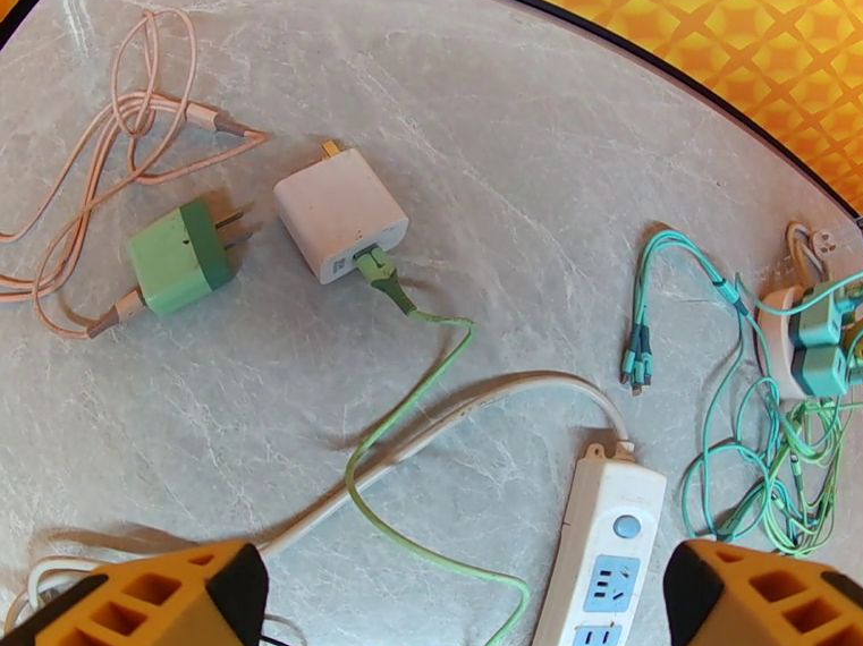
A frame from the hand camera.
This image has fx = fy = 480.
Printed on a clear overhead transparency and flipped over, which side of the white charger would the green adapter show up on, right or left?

right

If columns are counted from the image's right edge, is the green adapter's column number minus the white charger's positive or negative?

positive

